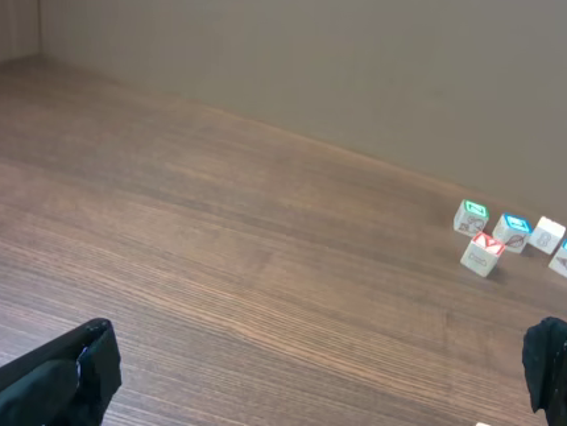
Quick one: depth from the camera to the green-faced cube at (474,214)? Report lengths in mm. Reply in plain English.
Depth: 494 mm.

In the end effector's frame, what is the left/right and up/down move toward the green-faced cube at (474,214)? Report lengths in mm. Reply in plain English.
It's 166 mm to the right and 171 mm down in the gripper's frame.

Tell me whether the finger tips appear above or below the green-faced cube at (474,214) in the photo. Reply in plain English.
The finger tips appear below the green-faced cube at (474,214) in the photo.

